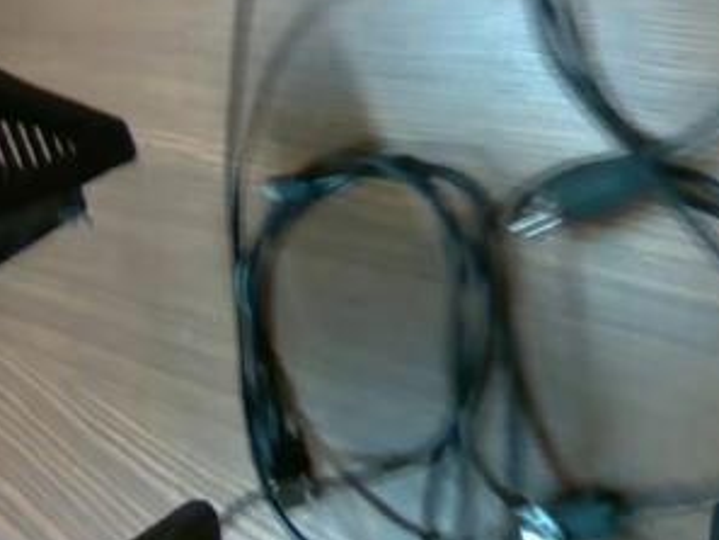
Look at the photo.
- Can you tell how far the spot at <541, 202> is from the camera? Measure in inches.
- It's 9.5 in away.
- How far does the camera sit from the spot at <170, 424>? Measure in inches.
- It's roughly 14.4 in from the lens.
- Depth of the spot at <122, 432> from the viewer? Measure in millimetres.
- The camera is 390 mm from the spot at <122, 432>.
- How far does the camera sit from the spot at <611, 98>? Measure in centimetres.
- The depth is 22.6 cm.
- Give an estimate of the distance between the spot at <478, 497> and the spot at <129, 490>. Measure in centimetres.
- Around 19.6 cm, point to point.
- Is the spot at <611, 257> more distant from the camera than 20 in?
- nope
